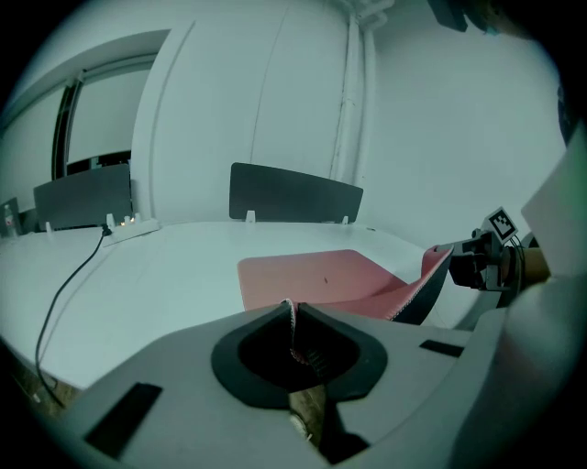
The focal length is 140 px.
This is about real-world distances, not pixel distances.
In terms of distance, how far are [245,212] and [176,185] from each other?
360 mm

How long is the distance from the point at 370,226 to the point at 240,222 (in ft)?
3.041

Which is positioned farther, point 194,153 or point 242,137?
point 242,137

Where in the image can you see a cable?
(60, 291)

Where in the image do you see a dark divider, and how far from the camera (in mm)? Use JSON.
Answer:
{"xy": [293, 194], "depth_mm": 675}

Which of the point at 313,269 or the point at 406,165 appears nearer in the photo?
the point at 313,269

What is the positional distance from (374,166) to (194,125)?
1.169 meters

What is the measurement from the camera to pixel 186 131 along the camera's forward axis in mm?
436

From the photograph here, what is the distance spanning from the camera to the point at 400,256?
514 mm

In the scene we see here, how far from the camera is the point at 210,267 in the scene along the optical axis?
0.280m

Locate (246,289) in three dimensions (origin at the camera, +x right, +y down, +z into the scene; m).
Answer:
(-0.087, 0.100, 0.237)

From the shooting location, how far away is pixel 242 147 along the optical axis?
586 mm

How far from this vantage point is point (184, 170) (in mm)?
502

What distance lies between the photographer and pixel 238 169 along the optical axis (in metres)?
0.516

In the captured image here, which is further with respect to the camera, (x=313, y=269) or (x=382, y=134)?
(x=382, y=134)

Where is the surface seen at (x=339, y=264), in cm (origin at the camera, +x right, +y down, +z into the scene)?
(13.2, 8.2, 38.2)

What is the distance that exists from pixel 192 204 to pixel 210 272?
49.5 centimetres

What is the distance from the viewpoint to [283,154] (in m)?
0.692

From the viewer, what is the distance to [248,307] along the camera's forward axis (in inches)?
7.93
